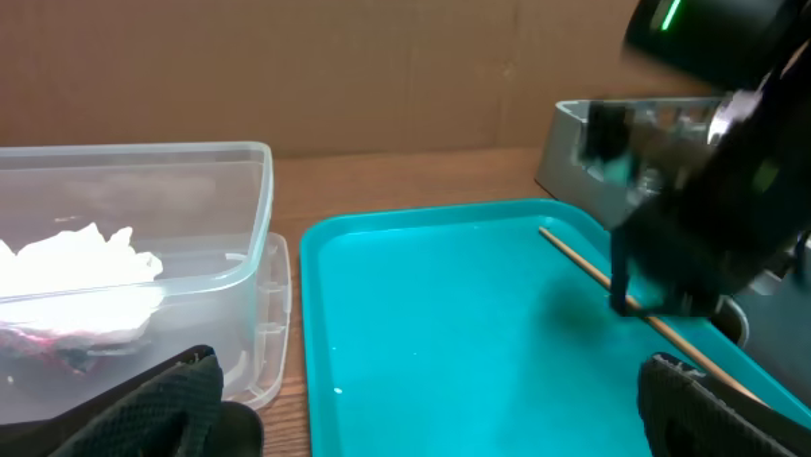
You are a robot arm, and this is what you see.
the chopstick located at x=600, y=277 approach depth from the fingertips (centimeters): 26
sideways move to the chopstick located at x=600, y=277 (centimeters; count right as positive): 15
jaw tips to the teal tray located at x=474, y=355 forward along the tool axis (centimeters): 17
the teal tray located at x=474, y=355 lateral offset from jaws (centimeters; positive means right): 3
